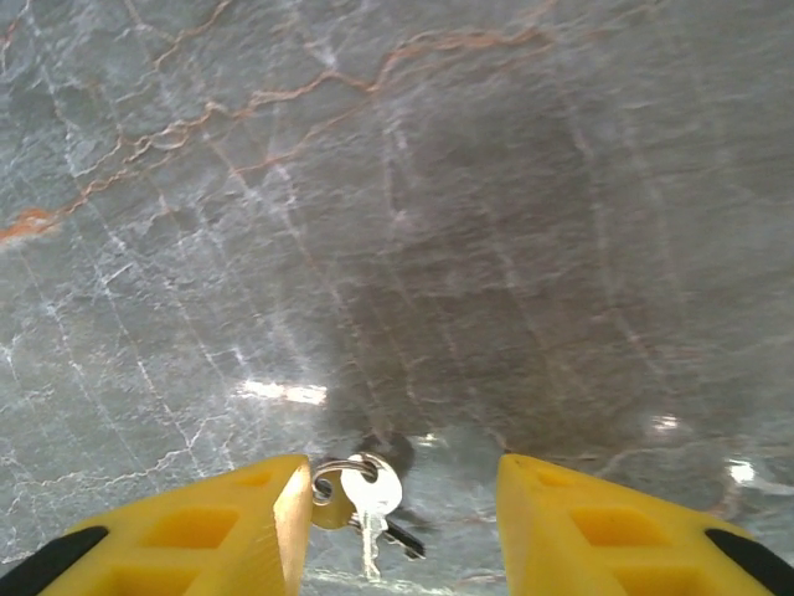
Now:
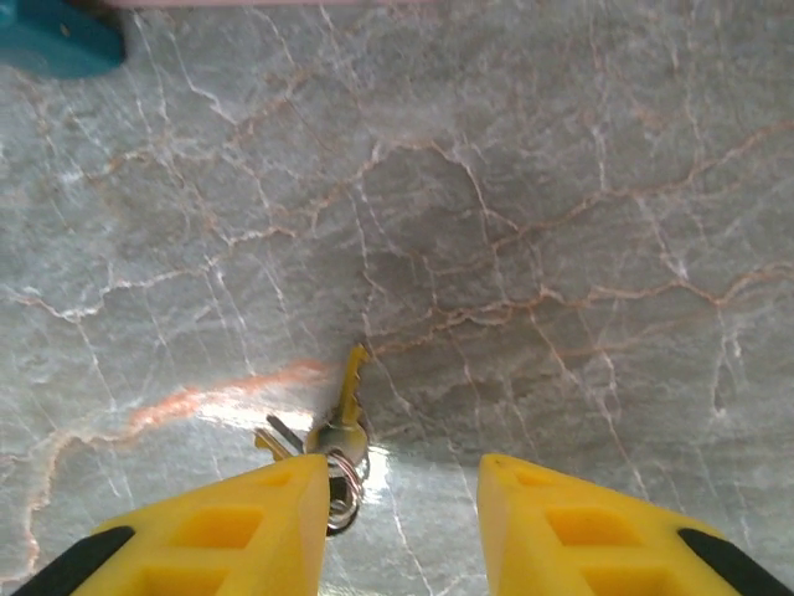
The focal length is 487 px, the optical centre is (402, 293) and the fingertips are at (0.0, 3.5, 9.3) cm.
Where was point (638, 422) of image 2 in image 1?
[324, 236]
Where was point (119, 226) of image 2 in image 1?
out of view
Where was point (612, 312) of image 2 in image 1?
[275, 117]
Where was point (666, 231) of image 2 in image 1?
[307, 16]
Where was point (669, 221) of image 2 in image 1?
[306, 4]
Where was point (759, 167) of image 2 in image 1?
out of view
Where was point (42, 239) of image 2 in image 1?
out of view
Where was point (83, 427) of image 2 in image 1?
out of view
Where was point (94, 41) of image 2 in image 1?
out of view
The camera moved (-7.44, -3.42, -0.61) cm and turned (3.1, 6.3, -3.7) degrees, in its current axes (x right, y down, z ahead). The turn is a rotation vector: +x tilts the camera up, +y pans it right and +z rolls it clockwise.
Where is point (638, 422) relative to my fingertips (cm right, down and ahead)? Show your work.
Same point in image 1: (324, 236)
Lens distortion: small
Without the rotation = (324, 236) rotated by (-3.1, -6.3, 3.7) degrees = (272, 255)
Shift in x = 272 - 638 = -366 px
Pixels from centre = 272 - 402 = -130 px
Depth = (focal length · move right - pixels from centre · move ahead) / shift = (487 · (-7.44) - (-130) · (-0.61)) / (-366) = (-3623.28 - 79.3) / (-366) = -3702.58 / (-366) = 10.1 cm
Right of the camera = (x - centre x) · depth / focal length = (638 - 402) · 10.1 / 487 = 4.9 cm
Down from the camera = (y - centre y) · depth / focal length = (422 - 293) · 10.1 / 487 = 2.7 cm
From the fingertips = (right, down, depth) - fingertips = (4.9, 2.7, 10.1) - (0.0, 3.5, 9.3) = (4.9, -0.8, 0.8) cm
Would closing now pinch that exact spot? maybe
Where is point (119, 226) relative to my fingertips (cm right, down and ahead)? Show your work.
Same point in image 1: out of view, so can't triangulate
Depth ≈ 10.8 cm
Right of the camera = (x - centre x) · depth / focal length = (119 - 402) · 10.8 / 487 = -6.3 cm
Down from the camera = (y - centre y) · depth / focal length = (226 - 293) · 10.8 / 487 = -1.5 cm
From the fingertips = (right, down, depth) - fingertips = (-6.3, -1.5, 10.8) - (0.0, 3.5, 9.3) = (-6.3, -5.0, 1.5) cm
Would closing now pinch that exact spot? no
